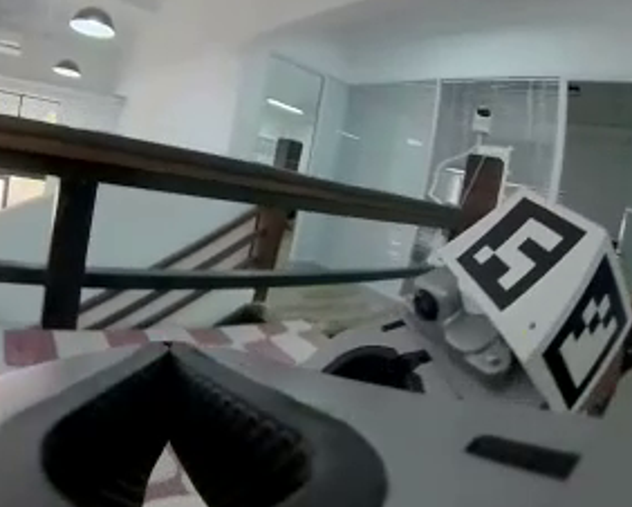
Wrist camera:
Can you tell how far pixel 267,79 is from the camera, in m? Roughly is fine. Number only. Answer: 3.63
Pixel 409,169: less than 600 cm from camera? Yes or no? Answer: yes
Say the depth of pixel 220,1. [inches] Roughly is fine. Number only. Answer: 126
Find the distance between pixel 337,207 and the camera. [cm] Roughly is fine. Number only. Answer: 89
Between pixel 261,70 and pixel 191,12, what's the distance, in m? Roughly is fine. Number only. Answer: 1.52
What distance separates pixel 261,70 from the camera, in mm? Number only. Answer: 3530
